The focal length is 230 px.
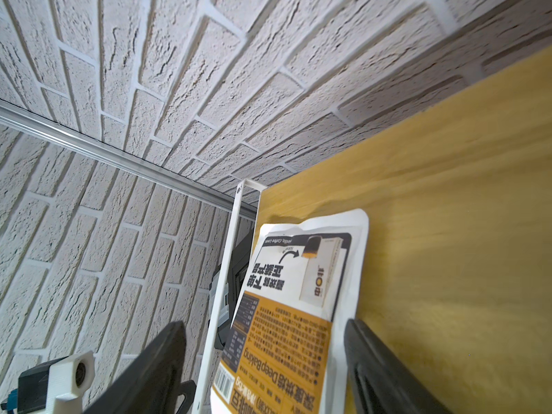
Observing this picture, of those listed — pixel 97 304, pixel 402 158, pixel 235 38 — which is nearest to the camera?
pixel 402 158

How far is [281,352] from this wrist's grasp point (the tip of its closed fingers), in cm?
2.6

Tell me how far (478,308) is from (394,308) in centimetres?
2.7

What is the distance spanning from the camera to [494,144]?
88 mm

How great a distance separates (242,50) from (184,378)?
713mm

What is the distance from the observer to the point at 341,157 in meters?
0.152

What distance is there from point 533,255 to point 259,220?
0.164m

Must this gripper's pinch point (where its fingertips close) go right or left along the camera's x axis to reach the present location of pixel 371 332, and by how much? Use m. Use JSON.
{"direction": "right", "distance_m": 0.037}

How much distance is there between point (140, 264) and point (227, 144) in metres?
0.382

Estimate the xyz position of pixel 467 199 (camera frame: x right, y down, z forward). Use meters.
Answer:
(0.070, -0.002, 0.088)

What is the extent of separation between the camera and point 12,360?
431 mm

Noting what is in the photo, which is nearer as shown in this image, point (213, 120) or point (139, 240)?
point (213, 120)

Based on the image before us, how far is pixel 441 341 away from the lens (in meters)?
0.080

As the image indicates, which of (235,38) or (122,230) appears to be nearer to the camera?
(235,38)

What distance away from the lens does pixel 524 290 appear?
0.069 m

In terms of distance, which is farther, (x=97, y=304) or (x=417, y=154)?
(x=97, y=304)

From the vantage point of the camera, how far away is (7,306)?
436 millimetres

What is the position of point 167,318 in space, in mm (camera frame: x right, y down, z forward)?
(-288, 275, 605)

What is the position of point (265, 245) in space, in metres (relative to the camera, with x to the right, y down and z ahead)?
(-0.008, 0.026, 0.171)

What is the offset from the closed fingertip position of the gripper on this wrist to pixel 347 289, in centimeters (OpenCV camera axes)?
(3.4, -1.6, 0.7)

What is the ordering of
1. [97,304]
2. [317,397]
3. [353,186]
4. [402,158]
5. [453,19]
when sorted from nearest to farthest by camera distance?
[317,397], [402,158], [353,186], [453,19], [97,304]

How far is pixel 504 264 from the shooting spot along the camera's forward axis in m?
0.074

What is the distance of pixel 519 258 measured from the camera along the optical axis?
0.072 m

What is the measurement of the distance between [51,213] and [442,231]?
2.268 feet

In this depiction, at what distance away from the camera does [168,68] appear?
299mm

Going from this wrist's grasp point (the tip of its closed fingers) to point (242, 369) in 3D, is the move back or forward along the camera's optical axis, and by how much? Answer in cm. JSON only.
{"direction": "forward", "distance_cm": 3.3}

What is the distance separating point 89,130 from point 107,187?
13.0 cm
